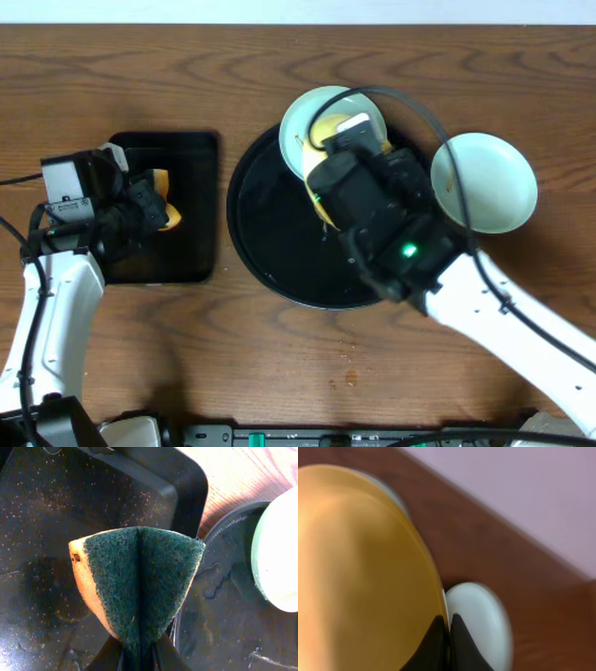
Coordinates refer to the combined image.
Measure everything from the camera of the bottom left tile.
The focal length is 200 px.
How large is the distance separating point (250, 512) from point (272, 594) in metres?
0.127

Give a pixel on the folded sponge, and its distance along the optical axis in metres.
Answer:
(136, 577), 0.076 metres

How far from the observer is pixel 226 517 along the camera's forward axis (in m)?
0.264

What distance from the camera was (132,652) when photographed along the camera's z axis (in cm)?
6.8

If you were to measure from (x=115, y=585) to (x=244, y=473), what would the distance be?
316mm

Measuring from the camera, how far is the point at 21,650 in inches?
6.36

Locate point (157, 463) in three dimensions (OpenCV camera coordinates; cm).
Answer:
(0.9, -10.2, 21.7)

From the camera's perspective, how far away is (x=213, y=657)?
0.863 feet

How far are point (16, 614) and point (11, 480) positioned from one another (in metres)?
0.113

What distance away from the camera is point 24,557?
0.543 feet

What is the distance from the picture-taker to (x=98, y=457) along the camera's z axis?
200mm

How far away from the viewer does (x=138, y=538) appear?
0.264ft

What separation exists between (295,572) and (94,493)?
33.5 cm

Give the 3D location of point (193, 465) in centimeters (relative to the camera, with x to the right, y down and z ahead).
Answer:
(4.5, -9.5, 20.9)

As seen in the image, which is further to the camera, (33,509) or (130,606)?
(33,509)

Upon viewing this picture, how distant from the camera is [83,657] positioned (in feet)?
0.609

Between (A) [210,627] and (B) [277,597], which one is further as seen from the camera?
(B) [277,597]

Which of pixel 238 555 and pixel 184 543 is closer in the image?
pixel 184 543
